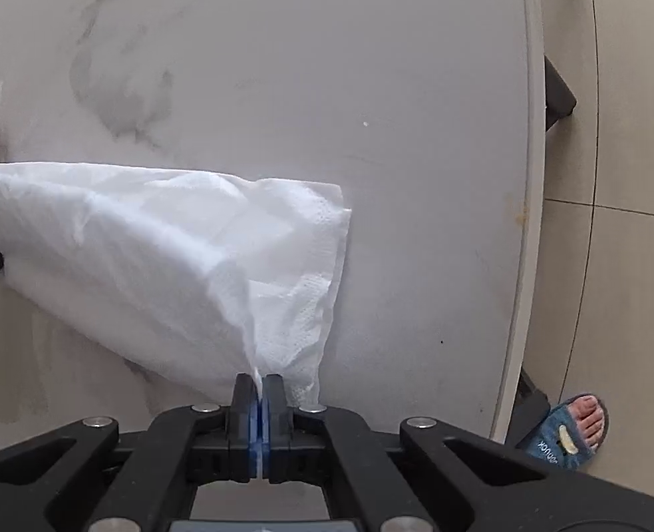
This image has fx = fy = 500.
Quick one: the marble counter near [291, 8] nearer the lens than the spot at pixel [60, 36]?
yes
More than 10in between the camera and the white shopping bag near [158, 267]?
no
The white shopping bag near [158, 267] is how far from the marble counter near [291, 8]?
approx. 106mm
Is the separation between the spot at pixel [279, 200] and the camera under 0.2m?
yes
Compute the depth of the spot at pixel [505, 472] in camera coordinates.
approx. 77mm
